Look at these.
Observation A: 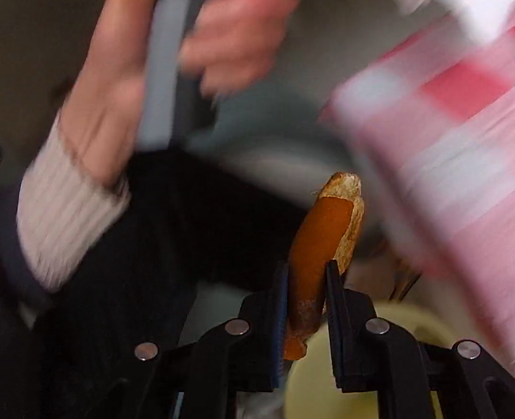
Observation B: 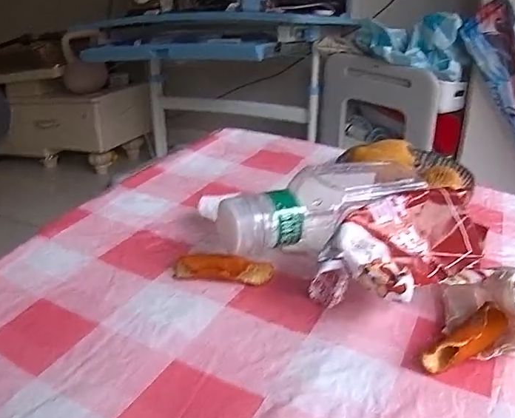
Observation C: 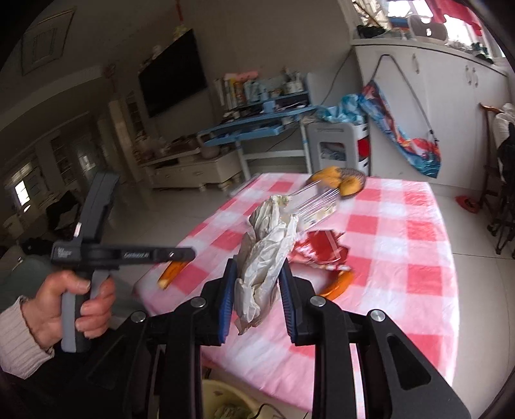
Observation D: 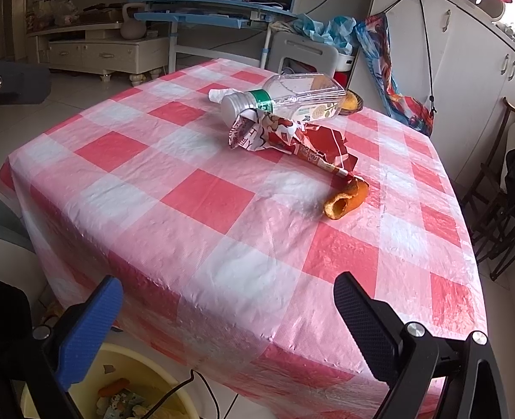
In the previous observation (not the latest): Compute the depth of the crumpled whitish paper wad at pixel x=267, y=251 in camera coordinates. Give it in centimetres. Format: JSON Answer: {"answer_cm": 10.9}
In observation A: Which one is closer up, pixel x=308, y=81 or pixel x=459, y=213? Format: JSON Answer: {"answer": "pixel x=459, y=213"}
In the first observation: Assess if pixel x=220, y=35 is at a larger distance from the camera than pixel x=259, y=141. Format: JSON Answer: {"answer": false}
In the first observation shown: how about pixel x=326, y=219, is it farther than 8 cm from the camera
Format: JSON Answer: {"answer": true}
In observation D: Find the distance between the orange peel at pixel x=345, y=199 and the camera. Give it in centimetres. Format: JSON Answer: {"answer_cm": 20.6}
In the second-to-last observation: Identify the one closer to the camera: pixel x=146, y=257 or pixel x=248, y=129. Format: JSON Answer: {"answer": "pixel x=146, y=257"}
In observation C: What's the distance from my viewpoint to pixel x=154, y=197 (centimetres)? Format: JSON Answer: {"answer_cm": 222.2}
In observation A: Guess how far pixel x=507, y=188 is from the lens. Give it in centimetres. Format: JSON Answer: {"answer_cm": 10.5}
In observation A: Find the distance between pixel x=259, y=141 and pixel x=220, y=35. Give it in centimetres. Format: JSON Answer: {"answer_cm": 36.5}
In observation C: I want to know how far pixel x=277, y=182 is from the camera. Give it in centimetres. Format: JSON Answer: {"answer_cm": 54.0}
